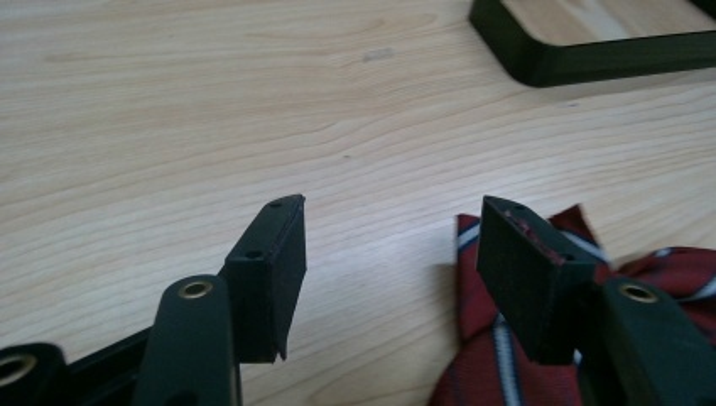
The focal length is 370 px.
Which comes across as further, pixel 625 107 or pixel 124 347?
pixel 625 107

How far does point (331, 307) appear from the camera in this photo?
0.491ft

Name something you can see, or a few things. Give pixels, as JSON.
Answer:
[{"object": "bow tie", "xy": [505, 356]}]

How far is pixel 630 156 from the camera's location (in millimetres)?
211

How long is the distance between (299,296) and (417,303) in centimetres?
4.9

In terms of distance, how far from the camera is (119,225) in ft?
0.53

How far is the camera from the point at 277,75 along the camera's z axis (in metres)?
0.22

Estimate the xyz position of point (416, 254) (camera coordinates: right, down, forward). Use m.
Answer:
(0.027, 0.024, 0.166)

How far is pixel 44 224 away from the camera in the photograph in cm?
15.8

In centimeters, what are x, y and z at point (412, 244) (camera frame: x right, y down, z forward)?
(2.6, 1.9, 16.8)

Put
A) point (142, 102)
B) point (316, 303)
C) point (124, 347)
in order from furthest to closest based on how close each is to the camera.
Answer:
point (142, 102)
point (316, 303)
point (124, 347)

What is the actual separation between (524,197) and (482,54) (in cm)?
12.0

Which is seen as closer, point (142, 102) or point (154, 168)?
point (154, 168)

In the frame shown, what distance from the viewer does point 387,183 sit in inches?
7.33

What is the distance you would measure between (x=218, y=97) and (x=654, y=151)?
258mm

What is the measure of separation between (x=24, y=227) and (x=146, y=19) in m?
0.16

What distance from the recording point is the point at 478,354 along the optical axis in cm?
13.1

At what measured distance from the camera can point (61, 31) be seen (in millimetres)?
230
